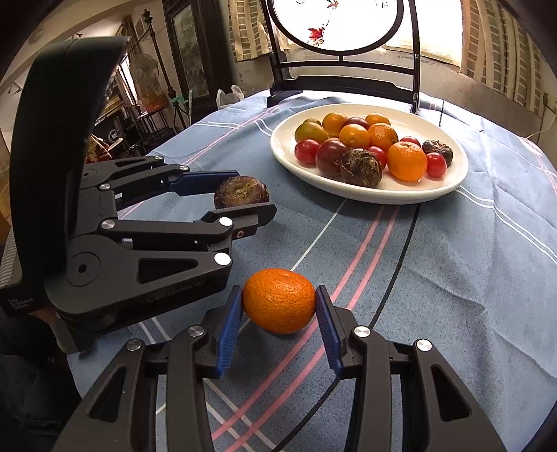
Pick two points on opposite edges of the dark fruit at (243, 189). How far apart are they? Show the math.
Physical size ≈ 3.8 cm
Opposite edges: (214, 194), (266, 187)
Size in pixels = √((266 - 214)² + (194 - 187)²) = 52 px
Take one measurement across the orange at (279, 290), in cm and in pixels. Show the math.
Physical size ≈ 3.7 cm
Opposite edges: (279, 268), (279, 333)
Size in pixels = 333 - 268 = 65 px
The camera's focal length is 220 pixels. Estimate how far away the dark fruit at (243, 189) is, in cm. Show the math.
Distance from the camera = focal length · physical size / size in pixels = 220 · 3.8 / 52 = 16.1 cm
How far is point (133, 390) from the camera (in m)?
0.041
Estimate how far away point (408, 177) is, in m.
0.183
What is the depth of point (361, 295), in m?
0.140
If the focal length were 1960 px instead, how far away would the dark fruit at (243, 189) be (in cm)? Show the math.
Distance from the camera = focal length · physical size / size in pixels = 1960 · 3.8 / 52 = 143.2 cm
